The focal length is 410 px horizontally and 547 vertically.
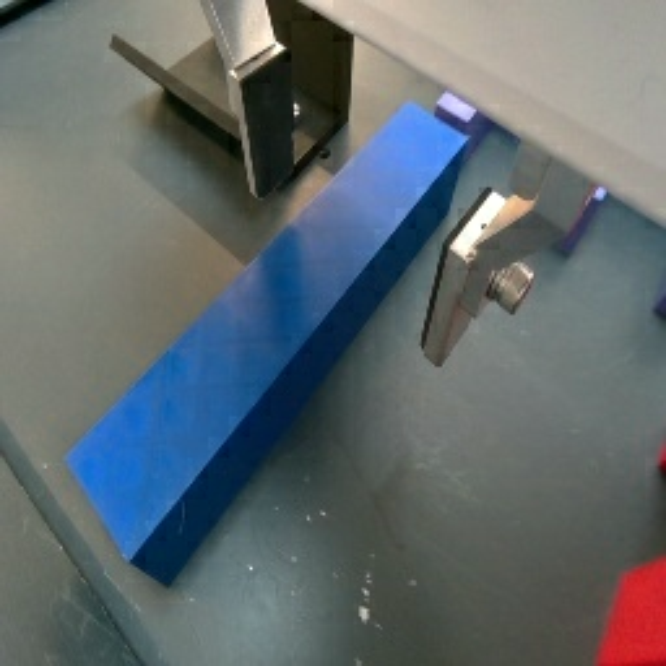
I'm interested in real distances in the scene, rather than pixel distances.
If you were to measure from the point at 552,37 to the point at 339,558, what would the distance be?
139 millimetres

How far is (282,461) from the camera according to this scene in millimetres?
170

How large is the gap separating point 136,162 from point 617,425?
27.9 centimetres

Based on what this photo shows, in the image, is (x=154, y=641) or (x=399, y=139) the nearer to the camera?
(x=154, y=641)

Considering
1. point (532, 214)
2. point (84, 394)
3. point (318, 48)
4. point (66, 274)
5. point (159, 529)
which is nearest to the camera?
point (532, 214)

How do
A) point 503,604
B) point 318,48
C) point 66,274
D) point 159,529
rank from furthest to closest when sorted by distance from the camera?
point 318,48, point 66,274, point 503,604, point 159,529

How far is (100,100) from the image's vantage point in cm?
27.7

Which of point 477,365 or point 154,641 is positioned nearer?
point 154,641

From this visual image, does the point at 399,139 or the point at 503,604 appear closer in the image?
the point at 503,604

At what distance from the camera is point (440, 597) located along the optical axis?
0.148 m

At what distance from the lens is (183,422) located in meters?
0.138

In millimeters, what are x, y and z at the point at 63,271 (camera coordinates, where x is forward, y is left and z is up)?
(212, 138, 24)

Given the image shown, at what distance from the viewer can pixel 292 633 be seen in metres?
0.143

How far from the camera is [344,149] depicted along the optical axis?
256mm

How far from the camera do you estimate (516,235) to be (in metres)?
0.098

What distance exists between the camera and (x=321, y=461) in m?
0.170

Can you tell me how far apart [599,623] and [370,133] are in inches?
8.77

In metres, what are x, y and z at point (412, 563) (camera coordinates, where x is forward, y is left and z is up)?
(0.153, -0.033, -0.066)

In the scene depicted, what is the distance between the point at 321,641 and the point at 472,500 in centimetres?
7.1

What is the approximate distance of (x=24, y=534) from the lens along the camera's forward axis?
0.473 ft

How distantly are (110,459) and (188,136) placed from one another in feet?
0.595

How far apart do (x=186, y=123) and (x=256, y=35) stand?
0.138 metres

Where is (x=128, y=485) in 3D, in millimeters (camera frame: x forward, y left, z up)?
(129, 63, -37)
